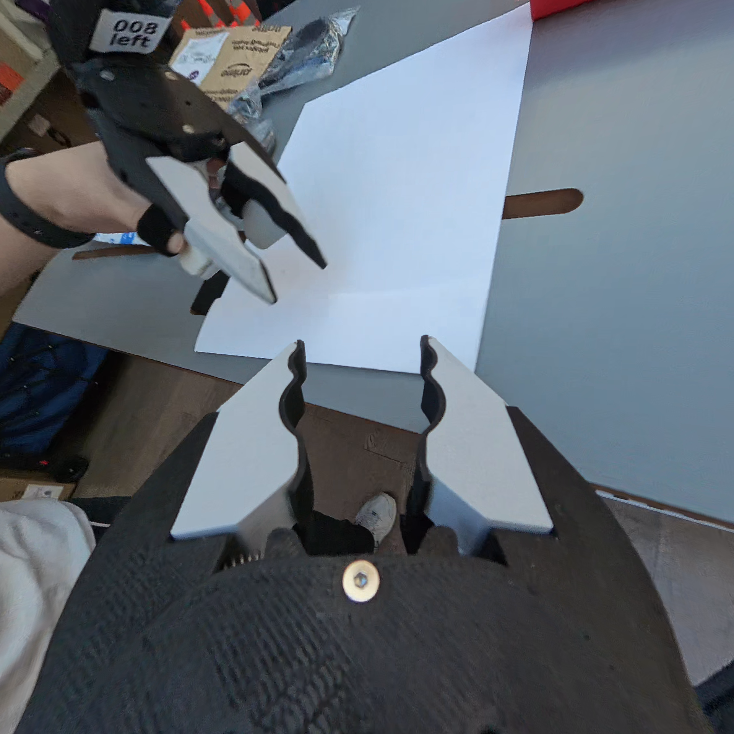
**Question:** From the camera's viewpoint, is point (x=390, y=499) closer in than point (x=470, y=432)?
[a] No
[b] Yes
**Answer:** [a]

**Question:** Q: distance between point (x=6, y=164) and point (x=33, y=441)?
[a] 233.4cm
[b] 1103.6cm
[c] 507.6cm
**Answer:** [a]

**Question:** What's the 3D distance point (x=363, y=334) to point (x=470, y=432)?
[a] 8.6cm
[b] 15.7cm
**Answer:** [b]

**Question:** Give me the depth of point (x=14, y=196).
[a] 201.4cm
[b] 93.6cm
[c] 43.5cm
[d] 20.2cm
**Answer:** [d]

